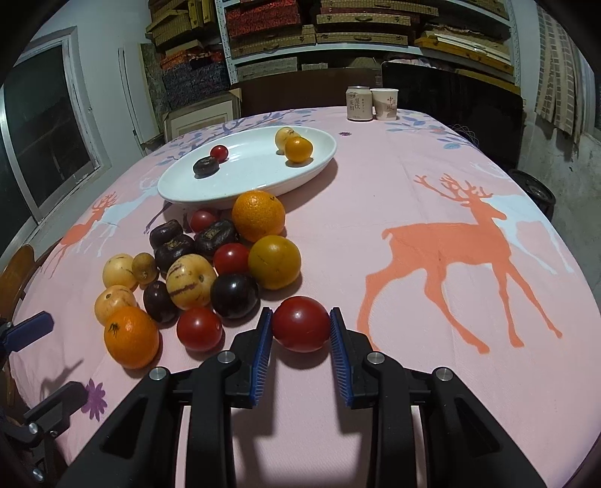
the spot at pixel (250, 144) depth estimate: 14.9in
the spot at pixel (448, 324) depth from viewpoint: 5.0in
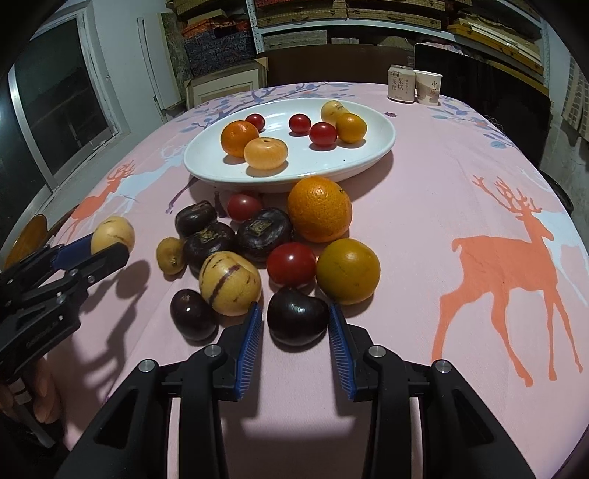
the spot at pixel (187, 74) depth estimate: 46.6in
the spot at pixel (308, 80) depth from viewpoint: 42.0in
